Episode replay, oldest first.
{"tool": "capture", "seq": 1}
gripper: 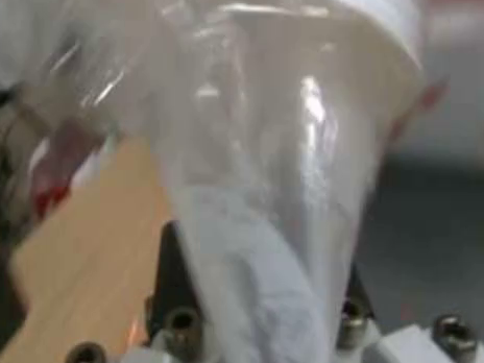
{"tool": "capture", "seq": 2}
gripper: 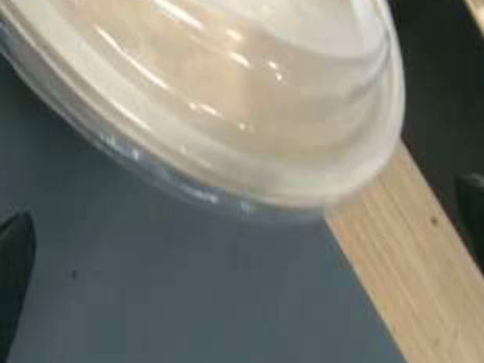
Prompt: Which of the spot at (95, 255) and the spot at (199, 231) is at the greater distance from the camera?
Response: The spot at (199, 231).

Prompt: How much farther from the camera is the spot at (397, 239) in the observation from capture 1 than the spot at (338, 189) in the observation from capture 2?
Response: 32.8cm.

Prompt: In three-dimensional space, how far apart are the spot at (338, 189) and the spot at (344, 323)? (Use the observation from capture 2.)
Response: 10.4cm.

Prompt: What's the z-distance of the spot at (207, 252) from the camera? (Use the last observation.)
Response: 22.3cm.

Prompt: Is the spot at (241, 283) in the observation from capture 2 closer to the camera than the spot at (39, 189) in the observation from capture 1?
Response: Yep.

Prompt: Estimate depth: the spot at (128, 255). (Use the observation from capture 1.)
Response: 58.4cm.

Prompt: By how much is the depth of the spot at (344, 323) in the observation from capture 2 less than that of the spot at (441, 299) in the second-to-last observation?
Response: 19.0cm.

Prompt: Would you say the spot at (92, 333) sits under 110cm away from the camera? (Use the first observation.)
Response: Yep.

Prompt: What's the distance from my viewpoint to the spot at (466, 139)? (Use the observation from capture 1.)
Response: 51.8cm.

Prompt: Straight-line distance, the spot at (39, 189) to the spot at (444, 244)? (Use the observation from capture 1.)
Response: 137.1cm.

